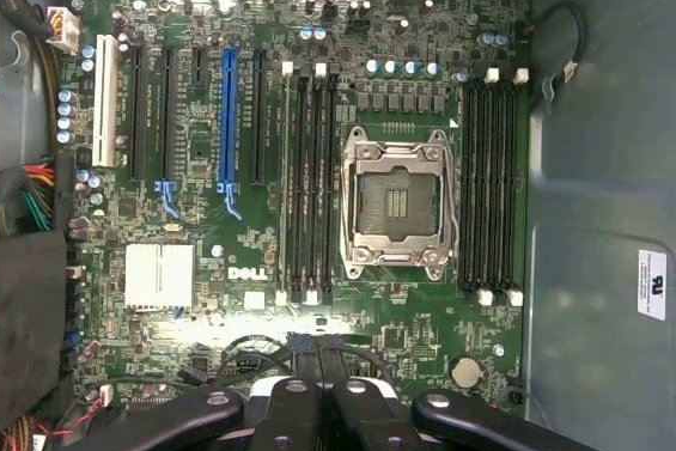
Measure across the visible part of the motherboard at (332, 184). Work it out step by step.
True span ≈ 30.7 cm
Endpoints: (77, 179), (524, 189)
Apparent span = sqrt((524 - 77)^2 + (189 - 179)^2) = 447 px
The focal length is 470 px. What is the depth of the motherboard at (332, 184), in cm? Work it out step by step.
Depth = focal length * true span / apparent span = 470 * 30.7 / 447 = 32.3 cm
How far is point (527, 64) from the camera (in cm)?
33.0
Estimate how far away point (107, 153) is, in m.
0.310
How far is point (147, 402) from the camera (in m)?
0.321
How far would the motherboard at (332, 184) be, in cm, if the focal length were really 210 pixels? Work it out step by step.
Depth = focal length * true span / apparent span = 210 * 30.7 / 447 = 14.4 cm
